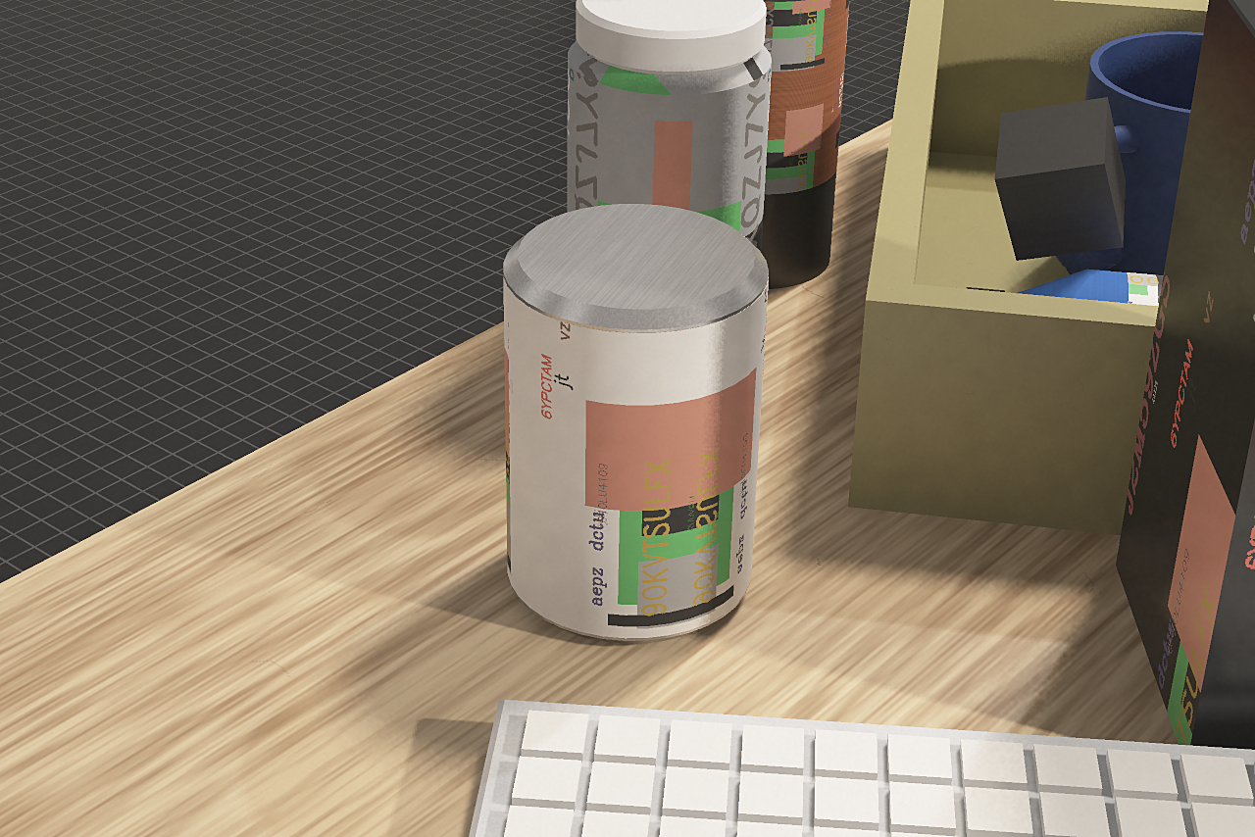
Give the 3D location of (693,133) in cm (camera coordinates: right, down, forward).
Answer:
(2.2, -9.3, 68.8)

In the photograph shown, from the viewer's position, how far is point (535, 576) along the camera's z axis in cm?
61.2

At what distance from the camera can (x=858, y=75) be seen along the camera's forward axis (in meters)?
2.633

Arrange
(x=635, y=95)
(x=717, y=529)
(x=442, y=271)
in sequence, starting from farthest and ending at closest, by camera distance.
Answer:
(x=442, y=271) > (x=635, y=95) > (x=717, y=529)

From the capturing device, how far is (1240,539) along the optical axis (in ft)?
1.747

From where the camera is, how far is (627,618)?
60.5 centimetres

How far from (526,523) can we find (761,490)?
108mm

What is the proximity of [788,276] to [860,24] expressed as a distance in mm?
2052

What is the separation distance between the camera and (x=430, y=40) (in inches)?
106.75

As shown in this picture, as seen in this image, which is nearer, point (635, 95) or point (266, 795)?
point (266, 795)

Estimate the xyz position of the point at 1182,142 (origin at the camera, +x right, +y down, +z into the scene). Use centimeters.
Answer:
(19.9, -9.9, 75.5)

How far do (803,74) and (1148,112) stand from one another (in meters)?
0.124

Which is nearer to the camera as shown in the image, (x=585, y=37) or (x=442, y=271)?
(x=585, y=37)

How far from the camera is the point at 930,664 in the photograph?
0.609 m

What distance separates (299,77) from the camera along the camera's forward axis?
259.4 centimetres

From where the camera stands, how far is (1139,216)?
0.776m

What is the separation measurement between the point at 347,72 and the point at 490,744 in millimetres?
2145
